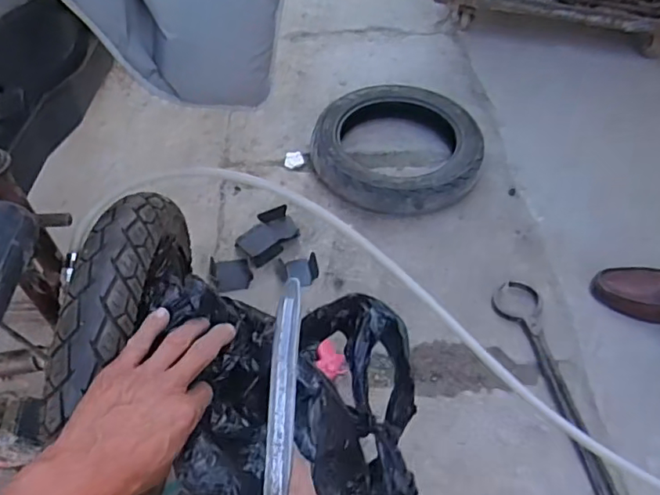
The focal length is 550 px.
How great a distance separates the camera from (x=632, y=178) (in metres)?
1.339

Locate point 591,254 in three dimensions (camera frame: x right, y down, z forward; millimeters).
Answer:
(552, 16, 1170)

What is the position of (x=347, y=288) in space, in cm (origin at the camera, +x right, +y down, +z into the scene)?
(3.3, 7.8, 104.5)

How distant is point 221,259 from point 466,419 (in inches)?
21.32

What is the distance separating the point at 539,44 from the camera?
1.660 m

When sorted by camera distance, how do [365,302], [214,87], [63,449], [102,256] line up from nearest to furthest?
[63,449], [102,256], [365,302], [214,87]

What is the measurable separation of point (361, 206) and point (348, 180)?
0.064 metres

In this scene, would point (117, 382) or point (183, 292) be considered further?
point (183, 292)

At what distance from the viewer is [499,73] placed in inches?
63.94

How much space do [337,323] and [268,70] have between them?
1.973ft

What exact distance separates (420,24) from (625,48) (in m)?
0.608

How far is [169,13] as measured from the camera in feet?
2.907

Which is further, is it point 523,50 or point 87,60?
point 523,50

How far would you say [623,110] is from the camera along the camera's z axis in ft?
4.988

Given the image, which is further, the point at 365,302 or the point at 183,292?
the point at 365,302

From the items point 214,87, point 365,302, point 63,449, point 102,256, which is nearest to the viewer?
point 63,449

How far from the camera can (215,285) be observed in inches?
41.15

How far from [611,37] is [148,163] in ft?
4.542

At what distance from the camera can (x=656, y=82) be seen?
5.175 feet

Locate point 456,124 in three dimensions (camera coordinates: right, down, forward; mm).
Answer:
(294, -284, 1282)

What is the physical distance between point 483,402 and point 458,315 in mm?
182

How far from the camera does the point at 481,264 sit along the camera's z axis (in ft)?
3.601

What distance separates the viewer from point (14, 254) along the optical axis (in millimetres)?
438
